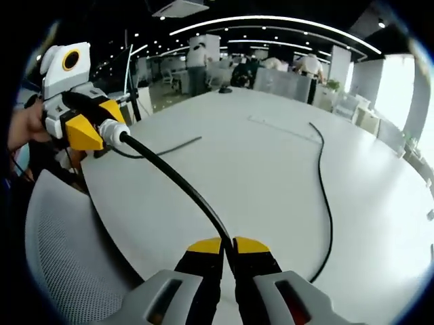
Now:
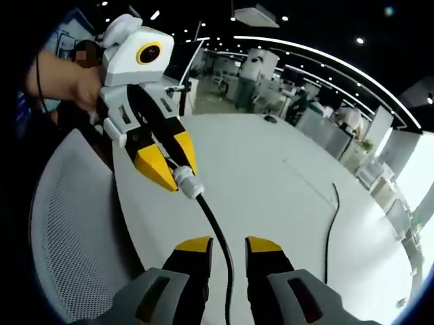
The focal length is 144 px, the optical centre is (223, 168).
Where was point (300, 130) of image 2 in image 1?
[259, 90]
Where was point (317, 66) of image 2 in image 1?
[259, 30]
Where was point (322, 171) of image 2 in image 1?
[293, 116]
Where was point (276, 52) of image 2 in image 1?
[215, 32]
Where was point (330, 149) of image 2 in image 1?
[296, 97]
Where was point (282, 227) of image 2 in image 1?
[267, 177]
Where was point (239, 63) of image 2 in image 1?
[184, 57]
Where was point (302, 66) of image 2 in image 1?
[245, 36]
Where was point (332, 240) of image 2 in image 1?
[331, 173]
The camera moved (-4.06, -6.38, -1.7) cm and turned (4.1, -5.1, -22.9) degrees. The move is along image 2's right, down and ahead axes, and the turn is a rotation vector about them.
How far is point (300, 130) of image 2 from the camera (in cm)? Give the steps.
In image 1: (259, 90)
Lens distortion: too large to triangulate
Estimated depth ≈ 102.4 cm
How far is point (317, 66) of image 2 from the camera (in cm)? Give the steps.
In image 1: (259, 30)
Lens distortion: too large to triangulate
Estimated depth ≈ 322.5 cm
